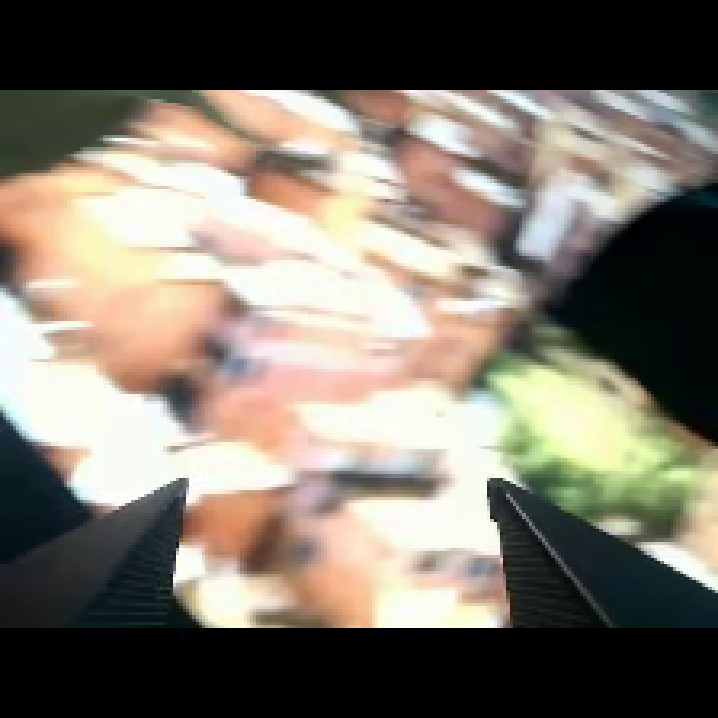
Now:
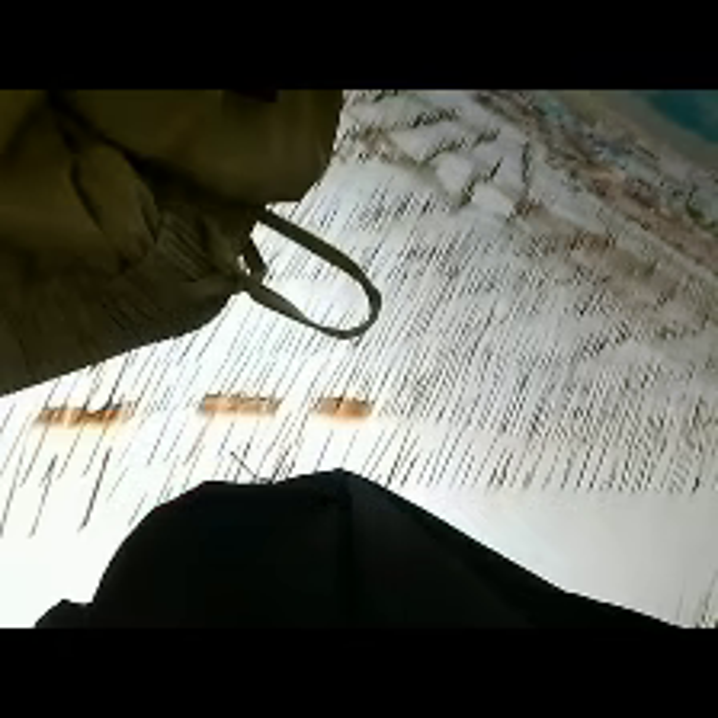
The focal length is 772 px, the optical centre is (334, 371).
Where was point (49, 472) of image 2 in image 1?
out of view
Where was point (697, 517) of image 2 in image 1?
out of view
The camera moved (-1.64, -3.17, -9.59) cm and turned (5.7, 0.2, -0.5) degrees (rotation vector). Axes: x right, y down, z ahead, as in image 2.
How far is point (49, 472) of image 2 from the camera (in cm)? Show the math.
In image 1: out of view, so can't triangulate
Estimated depth ≈ 41.2 cm
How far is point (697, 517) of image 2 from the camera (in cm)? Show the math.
In image 1: out of view, so can't triangulate
Estimated depth ≈ 46.9 cm
